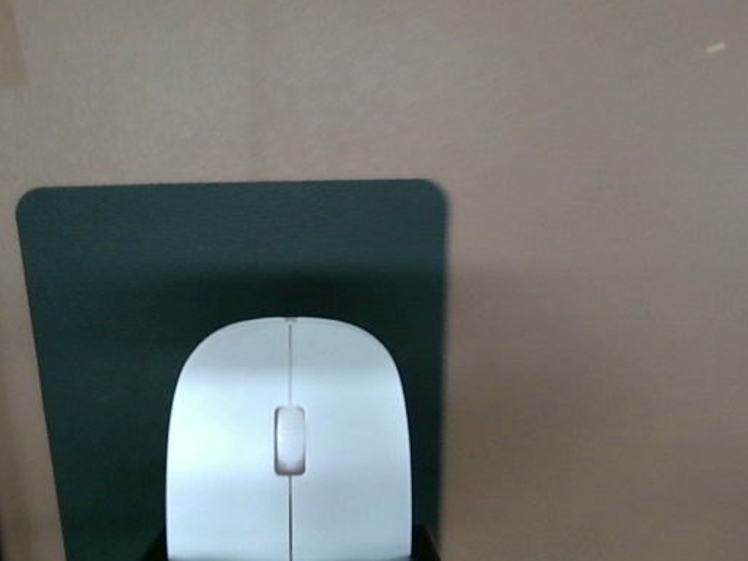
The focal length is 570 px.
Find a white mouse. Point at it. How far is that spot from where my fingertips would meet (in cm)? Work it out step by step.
Where the fingertips would meet: at (294, 552), depth ≈ 16.4 cm
White mouse: at (288, 441), depth ≈ 13.3 cm
Ahead = object depth - fingertip depth = 13.3 - 16.4 = -3.1 cm
Right of the fingertips ≈ 0.1 cm
Down from the fingertips ≈ -3.8 cm
Total distance = sqrt(ahead^2 + right^2 + down^2) = sqrt((-3.1)^2 + 0.1^2 + (-3.8)^2) = 4.9 cm
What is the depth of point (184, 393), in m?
0.13
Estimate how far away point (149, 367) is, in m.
0.23
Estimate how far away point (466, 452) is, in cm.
24.4
